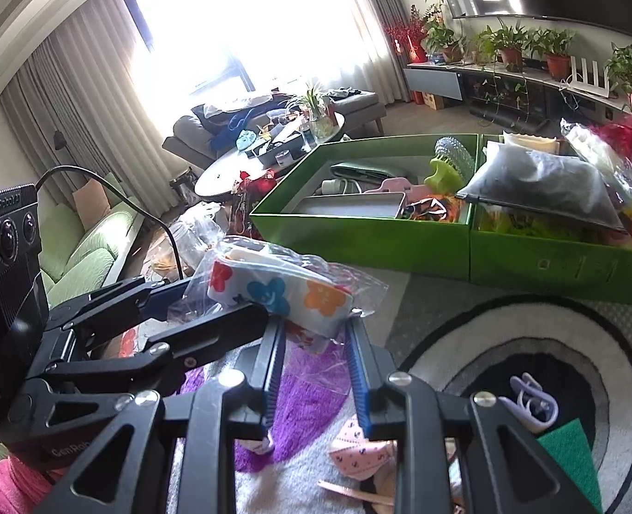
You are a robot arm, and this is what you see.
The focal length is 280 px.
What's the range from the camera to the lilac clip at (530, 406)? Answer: around 13.4 centimetres
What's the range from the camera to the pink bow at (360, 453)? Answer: around 15.3 centimetres
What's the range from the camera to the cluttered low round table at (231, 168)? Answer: around 118.1 centimetres
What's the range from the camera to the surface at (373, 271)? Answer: around 30.4 centimetres
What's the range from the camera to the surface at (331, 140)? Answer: around 100.0 centimetres
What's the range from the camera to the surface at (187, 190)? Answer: around 213.8 centimetres
